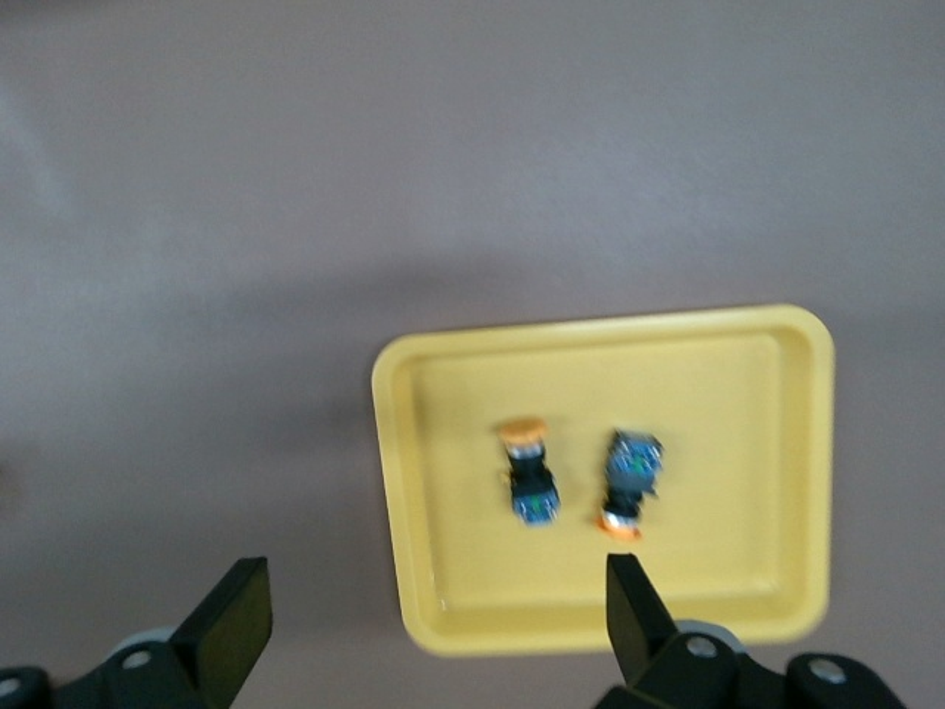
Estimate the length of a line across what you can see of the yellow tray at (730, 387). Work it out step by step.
Real size ≈ 33.2 cm
Opposite edges: (387, 492), (830, 470)
Size in the image = √((830 − 387)² + (492 − 470)²) = 444 px
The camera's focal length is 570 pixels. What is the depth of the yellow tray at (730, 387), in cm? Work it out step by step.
Distance = focal length × real size ÷ size in the image = 570 × 33.2 ÷ 444 = 42.6 cm
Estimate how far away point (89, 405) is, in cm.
47.6
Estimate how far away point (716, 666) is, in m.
0.098
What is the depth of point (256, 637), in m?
0.139
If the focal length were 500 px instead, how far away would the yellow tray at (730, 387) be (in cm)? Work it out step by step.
Distance = focal length × real size ÷ size in the image = 500 × 33.2 ÷ 444 = 37.4 cm
